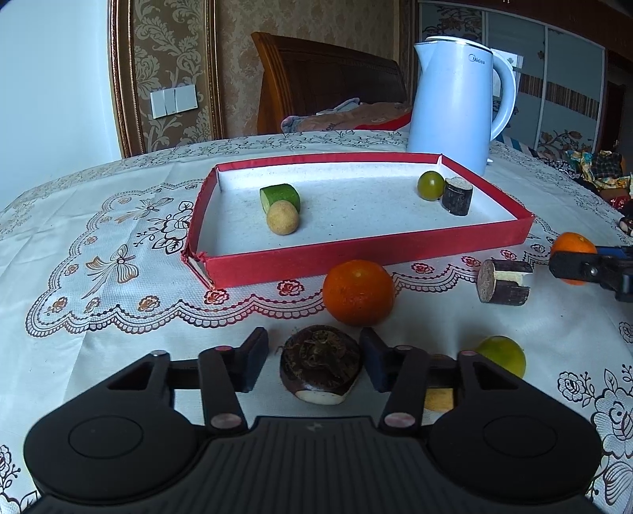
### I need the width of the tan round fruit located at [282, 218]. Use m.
Approx. 0.028 m

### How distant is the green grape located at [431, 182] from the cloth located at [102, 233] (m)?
Approx. 0.378 m

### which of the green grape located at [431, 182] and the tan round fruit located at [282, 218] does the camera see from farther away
The green grape

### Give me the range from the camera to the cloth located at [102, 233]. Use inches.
Approx. 10.8 in

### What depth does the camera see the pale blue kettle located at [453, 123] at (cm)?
Approx. 39.0 cm

